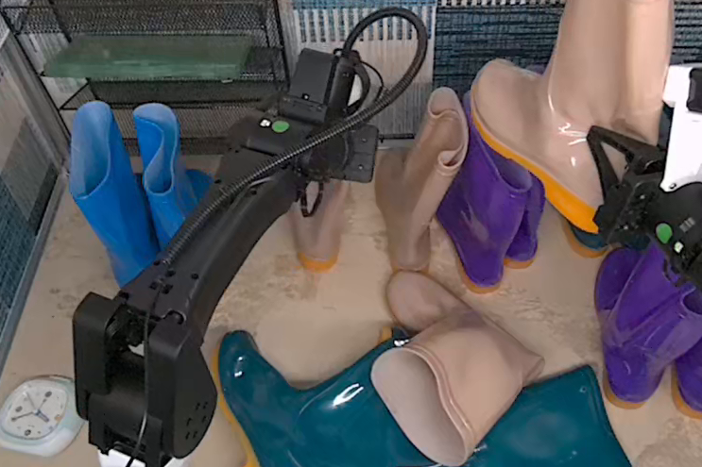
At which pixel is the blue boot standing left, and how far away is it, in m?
(102, 179), 0.826 m
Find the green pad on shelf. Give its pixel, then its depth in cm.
(80, 57), 99.7 cm
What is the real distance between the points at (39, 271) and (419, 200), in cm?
59.5
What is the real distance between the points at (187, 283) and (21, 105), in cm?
75.9
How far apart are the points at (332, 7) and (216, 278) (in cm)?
61.9
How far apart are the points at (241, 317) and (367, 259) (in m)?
0.20
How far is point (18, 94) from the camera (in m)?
1.12
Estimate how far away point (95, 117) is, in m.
0.92
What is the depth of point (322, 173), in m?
0.69
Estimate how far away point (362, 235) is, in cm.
111.3
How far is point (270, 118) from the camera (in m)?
0.66
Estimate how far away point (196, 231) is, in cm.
57.0
